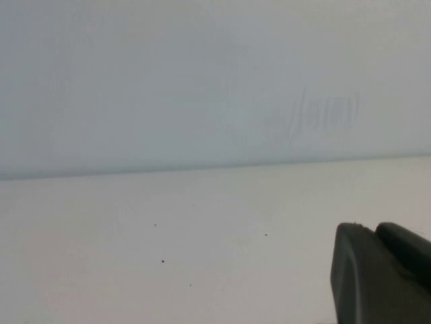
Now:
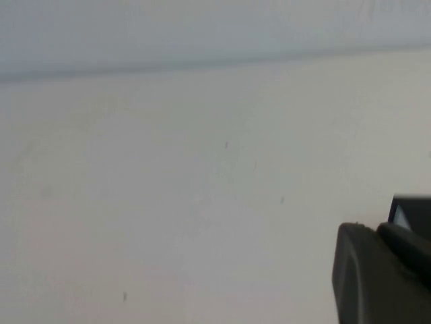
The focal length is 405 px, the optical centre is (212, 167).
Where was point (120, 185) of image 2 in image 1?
[61, 305]
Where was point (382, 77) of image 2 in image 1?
[317, 196]
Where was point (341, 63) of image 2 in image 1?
[281, 181]
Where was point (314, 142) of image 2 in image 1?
[257, 259]
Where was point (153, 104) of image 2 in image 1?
[103, 215]
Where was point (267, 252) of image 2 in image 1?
out of view
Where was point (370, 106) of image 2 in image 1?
[307, 225]
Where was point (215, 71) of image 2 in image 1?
[166, 183]
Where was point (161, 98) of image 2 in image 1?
[112, 210]
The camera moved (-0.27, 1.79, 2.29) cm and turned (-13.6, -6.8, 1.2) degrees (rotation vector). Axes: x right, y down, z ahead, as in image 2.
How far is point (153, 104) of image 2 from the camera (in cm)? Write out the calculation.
Same point in image 1: (103, 215)
Lens distortion: small
With the camera's turn undone = (103, 215) rotated by (13.6, 6.8, -1.2) degrees = (153, 120)
Disparity in y = 120 - 104 = 16 px
Pixels from centre = 120 - 167 = -47 px
Depth = (focal length × move down - pixels from centre × move ahead) / disparity = (405 × 1.79 - (-47) × 2.29) / 16 = (724.95 - (-107.63)) / 16 = 832.58 / 16 = 52.0 cm
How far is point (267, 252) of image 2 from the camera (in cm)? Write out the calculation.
Same point in image 1: out of view, so can't triangulate
Estimated depth ≈ 30.2 cm
